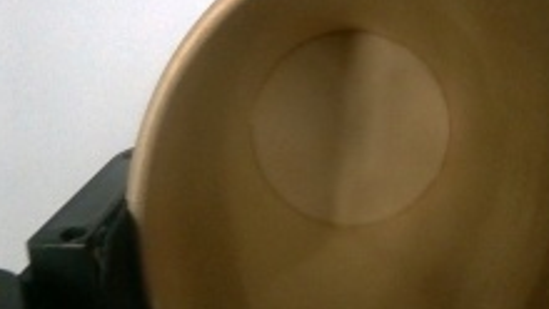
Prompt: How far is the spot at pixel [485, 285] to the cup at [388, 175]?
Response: 57mm.

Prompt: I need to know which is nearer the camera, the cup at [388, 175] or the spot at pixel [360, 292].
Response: The spot at pixel [360, 292].

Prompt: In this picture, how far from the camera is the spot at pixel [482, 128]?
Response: 104mm.

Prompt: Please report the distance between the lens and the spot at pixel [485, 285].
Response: 88mm.

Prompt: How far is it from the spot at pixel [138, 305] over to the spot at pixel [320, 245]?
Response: 64mm.

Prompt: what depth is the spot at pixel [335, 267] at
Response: 119mm.

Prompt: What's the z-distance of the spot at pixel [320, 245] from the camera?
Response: 130mm.

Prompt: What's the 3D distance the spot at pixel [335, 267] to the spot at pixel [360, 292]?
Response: 12mm.

